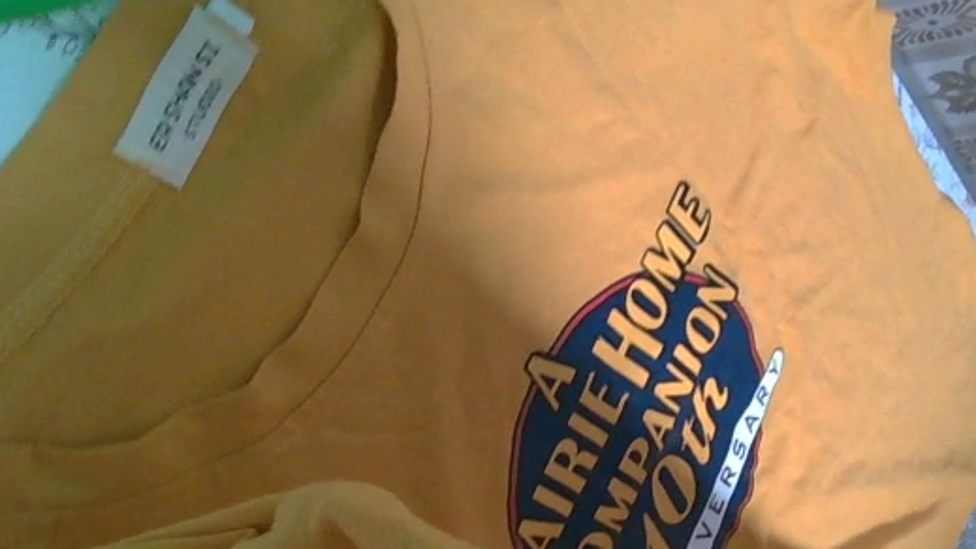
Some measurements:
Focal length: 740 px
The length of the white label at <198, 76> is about 47 millimeters.
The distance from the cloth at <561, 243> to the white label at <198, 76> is 128 millimeters.
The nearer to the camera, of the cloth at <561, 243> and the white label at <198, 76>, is the white label.
